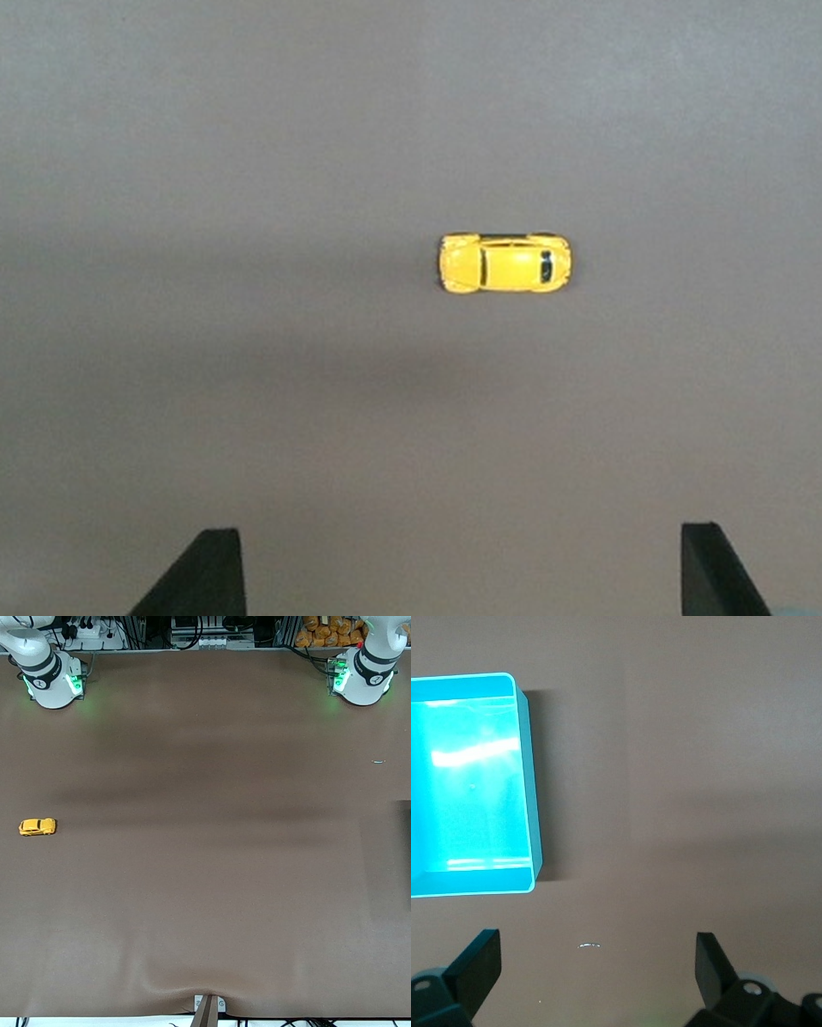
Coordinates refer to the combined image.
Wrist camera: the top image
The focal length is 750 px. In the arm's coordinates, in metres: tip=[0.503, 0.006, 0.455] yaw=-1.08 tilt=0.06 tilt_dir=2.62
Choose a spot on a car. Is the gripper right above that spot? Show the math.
Car: at (503, 263)
Spot straight below the gripper: (521, 263)
Offset right in the image ≈ -0.013 m
Offset up in the image ≈ 0.000 m
Image right, in the arm's axes = (cos(yaw), sin(yaw)) = (cos(-1.08), sin(-1.08)) = (0.471, -0.882)
Image up, in the arm's axes = (-sin(yaw), cos(yaw)) = (0.882, 0.471)
Move = offset right × image right + offset up × image up = -0.013 × (0.471, -0.882) + 0.000 × (0.882, 0.471) = (-0.006, 0.011) m
Target = tip + move = (0.503, 0.006) + (-0.006, 0.011) = (0.497, 0.017) m
Length of the move = √((-0.006)² + 0.011²) = 0.013 m
Lined up (within 0.02 m)? 0.013 < 0.02, so yes
